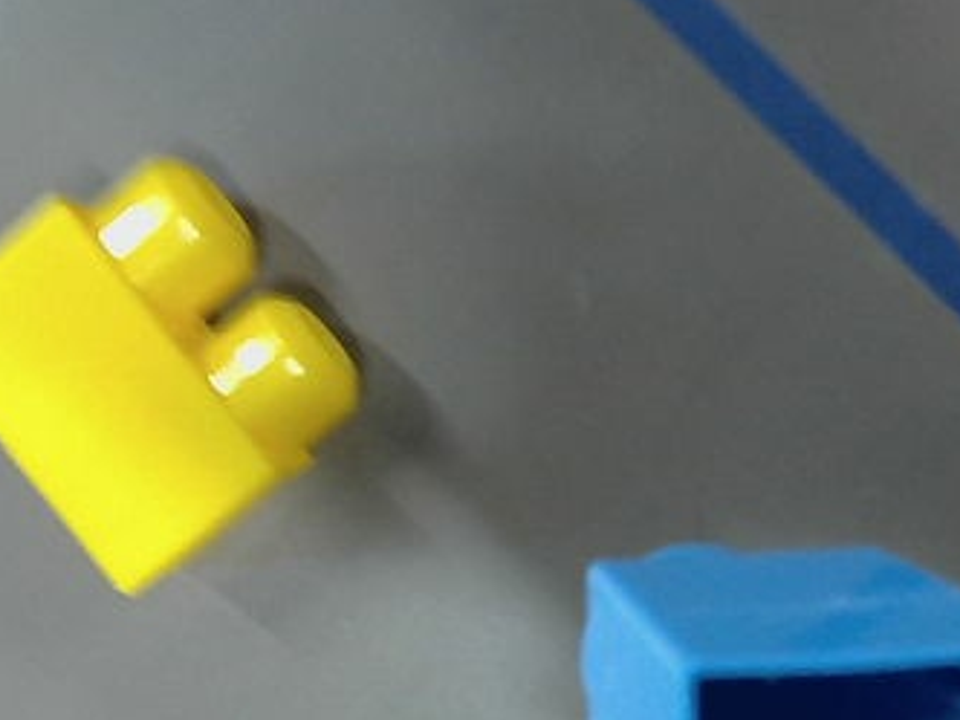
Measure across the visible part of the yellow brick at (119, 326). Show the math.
Physical size ≈ 6.6 cm
Opposite edges: (29, 211), (258, 503)
Apparent size = √((258 − 29)² + (503 − 211)²) = 371 px
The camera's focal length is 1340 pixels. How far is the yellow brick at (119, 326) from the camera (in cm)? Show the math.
Depth = focal length × physical size ÷ apparent size = 1340 × 6.6 ÷ 371 = 23.8 cm
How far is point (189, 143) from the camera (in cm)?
26.7
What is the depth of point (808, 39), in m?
0.254
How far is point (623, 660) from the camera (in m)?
0.134
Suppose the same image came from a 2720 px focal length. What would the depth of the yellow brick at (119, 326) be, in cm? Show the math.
Depth = focal length × physical size ÷ apparent size = 2720 × 6.6 ÷ 371 = 48.4 cm
